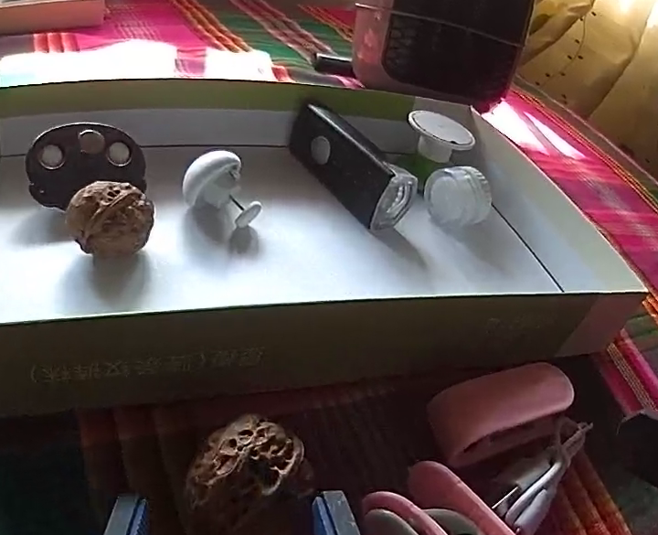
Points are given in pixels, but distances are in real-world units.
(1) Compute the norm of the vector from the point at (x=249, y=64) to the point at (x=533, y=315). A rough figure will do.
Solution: 268 millimeters.
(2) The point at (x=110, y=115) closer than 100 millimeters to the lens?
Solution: No.
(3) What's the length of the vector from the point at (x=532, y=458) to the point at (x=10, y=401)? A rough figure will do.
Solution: 148 millimeters.
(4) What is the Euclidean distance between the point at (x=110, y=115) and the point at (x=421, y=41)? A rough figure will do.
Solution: 209 millimeters.
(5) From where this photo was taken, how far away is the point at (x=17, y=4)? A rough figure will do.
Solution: 345 millimeters.
